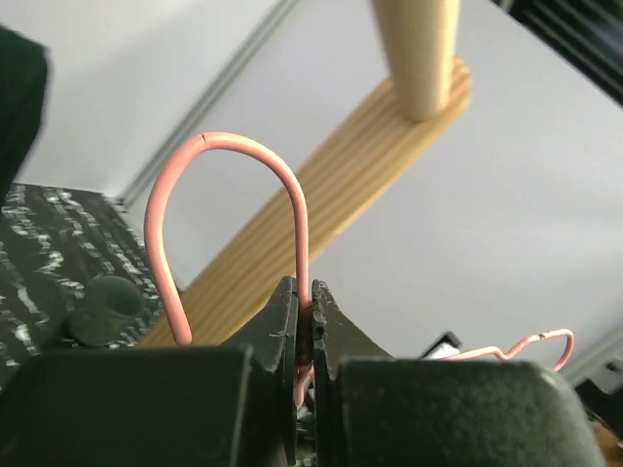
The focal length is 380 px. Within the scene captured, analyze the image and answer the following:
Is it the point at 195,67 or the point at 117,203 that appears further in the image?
the point at 117,203

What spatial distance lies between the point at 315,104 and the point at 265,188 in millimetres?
238

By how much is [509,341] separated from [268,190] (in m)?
0.646

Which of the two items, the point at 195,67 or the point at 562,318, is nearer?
the point at 562,318

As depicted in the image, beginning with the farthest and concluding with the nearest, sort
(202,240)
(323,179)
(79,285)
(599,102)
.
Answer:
(202,240) > (599,102) > (79,285) > (323,179)

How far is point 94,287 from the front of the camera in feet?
1.968

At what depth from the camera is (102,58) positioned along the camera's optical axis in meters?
0.702

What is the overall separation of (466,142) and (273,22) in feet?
1.800

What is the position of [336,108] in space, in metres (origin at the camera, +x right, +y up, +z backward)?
(0.055, 0.306, -0.901)

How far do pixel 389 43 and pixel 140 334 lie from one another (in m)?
0.717

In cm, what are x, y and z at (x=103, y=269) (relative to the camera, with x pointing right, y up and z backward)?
(-43.0, -6.5, -77.3)

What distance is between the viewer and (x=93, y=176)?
0.924 meters

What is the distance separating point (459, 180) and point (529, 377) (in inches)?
33.69

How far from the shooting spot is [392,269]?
86.5 cm

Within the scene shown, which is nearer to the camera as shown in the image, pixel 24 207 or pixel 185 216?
pixel 24 207

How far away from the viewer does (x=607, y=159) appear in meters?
0.745

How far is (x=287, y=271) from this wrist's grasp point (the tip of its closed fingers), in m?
0.092

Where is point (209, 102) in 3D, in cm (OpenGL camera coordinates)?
(-26.8, 34.9, -98.1)

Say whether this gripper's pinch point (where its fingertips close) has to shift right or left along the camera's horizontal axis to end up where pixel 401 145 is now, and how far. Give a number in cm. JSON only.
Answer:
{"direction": "right", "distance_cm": 5.3}

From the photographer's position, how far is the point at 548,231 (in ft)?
2.544

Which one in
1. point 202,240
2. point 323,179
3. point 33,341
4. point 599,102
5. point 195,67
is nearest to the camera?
point 323,179

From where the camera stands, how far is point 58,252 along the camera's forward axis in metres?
0.715

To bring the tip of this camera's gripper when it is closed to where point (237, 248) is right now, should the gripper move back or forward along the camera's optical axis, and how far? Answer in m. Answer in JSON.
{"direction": "forward", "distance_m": 0.101}

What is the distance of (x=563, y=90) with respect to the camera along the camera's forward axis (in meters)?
0.767

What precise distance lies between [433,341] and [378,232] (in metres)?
0.273

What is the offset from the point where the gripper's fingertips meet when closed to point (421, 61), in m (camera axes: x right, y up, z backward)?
(0.048, 0.093, -0.009)

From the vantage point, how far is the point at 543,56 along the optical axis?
0.777m
